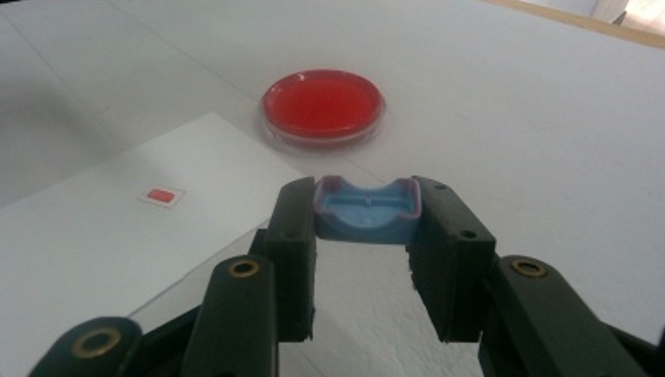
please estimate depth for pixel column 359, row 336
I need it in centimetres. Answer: 14.4cm
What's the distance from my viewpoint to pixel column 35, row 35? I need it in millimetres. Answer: 342mm
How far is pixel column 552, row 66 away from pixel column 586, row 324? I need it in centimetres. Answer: 30.5cm
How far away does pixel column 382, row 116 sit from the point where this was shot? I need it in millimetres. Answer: 232mm
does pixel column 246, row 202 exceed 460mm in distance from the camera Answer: No
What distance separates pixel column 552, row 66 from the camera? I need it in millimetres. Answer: 299mm
